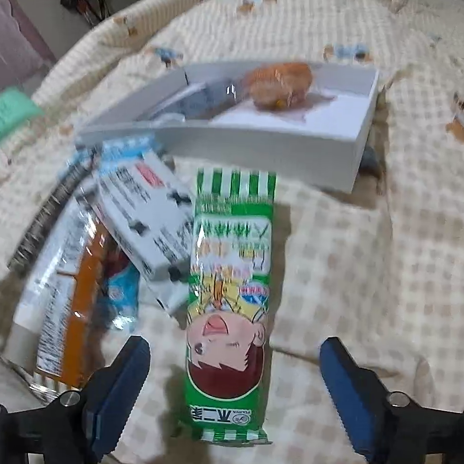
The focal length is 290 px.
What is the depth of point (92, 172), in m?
0.21
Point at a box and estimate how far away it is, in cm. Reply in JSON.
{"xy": [278, 149], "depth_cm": 16.9}
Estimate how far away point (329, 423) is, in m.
0.11
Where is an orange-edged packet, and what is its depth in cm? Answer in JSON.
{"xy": [71, 300], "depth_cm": 14.6}
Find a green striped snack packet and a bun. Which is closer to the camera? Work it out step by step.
Green striped snack packet: pixel (231, 300), depth ≈ 12.9 cm
Bun: pixel (281, 83), depth ≈ 23.1 cm
Depths: 12.9 < 23.1
Closer to the camera: green striped snack packet
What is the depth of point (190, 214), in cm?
15.3
